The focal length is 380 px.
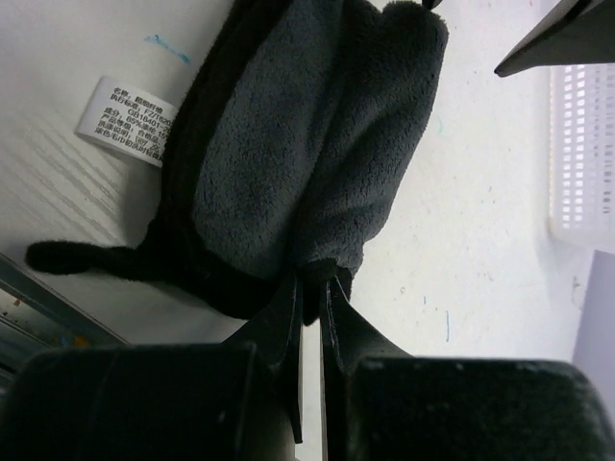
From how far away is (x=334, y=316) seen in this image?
97 mm

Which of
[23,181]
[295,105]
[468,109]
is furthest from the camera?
[468,109]

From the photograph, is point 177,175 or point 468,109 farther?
point 468,109

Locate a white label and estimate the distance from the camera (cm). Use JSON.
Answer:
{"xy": [125, 122], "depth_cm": 12.1}

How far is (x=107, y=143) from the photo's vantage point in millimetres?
118

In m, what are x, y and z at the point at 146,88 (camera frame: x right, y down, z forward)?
(-0.057, -0.049, 0.125)

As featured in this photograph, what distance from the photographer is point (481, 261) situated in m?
0.332

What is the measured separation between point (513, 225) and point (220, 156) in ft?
1.151

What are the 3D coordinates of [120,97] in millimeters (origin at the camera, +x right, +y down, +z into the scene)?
(-62, -45, 120)

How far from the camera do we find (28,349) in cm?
10.7

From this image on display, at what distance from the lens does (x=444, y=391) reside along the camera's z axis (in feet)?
0.104

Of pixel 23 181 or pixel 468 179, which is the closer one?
pixel 23 181

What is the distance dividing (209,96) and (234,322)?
0.286 ft

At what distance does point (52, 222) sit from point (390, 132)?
0.123 m

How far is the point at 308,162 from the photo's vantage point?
152 millimetres

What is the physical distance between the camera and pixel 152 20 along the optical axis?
126mm

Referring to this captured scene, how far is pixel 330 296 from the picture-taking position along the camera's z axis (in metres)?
0.114

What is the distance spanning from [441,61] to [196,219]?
127mm
